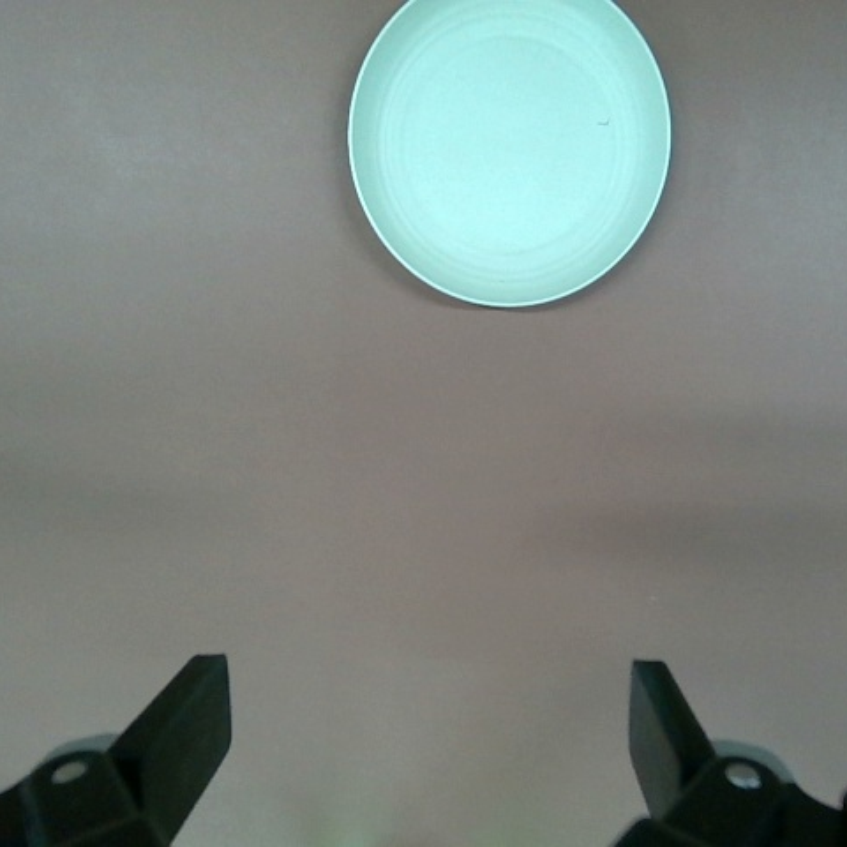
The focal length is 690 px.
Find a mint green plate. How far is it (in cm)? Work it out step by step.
Pixel: (509, 131)
Edge pixels: (350, 153), (669, 153)
Apparent size = 669 - 350 = 319 px
Real size ≈ 22.7 cm
Distance from the camera = focal length * real size / apparent size = 690 * 22.7 / 319 = 49.1 cm
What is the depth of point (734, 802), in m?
0.098
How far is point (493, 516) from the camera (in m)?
0.567
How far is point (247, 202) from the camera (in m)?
0.507
